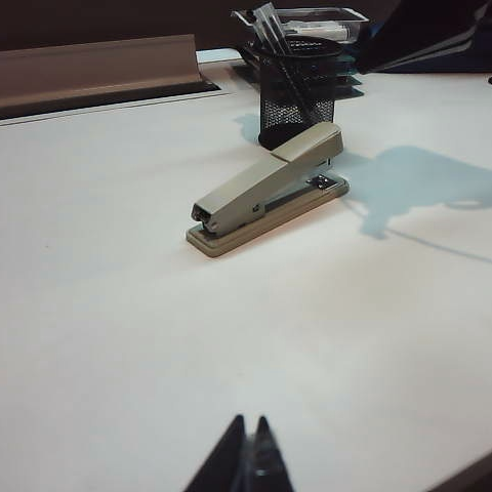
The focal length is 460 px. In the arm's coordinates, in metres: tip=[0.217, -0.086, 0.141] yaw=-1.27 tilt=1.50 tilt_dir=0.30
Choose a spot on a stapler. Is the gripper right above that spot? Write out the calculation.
Stapler: pixel (267, 190)
Spot straight below the gripper: below the image
Offset right in the image ≈ -0.019 m
Offset up in the image ≈ 0.273 m
Image right, in the arm's axes = (cos(yaw), sin(yaw)) = (cos(-1.27), sin(-1.27)) = (0.296, -0.955)
Image up, in the arm's axes = (-sin(yaw), cos(yaw)) = (0.955, 0.296)
Move = offset right × image right + offset up × image up = -0.019 × (0.296, -0.955) + 0.273 × (0.955, 0.296) = (0.255, 0.099) m
Goal = tip + move = (0.217, -0.086) + (0.255, 0.099) = (0.472, 0.013) m
Length of the move = √(0.255² + 0.099²) = 0.274 m
Lined up (within 0.02 m)? 0.274 ≥ 0.02, so no
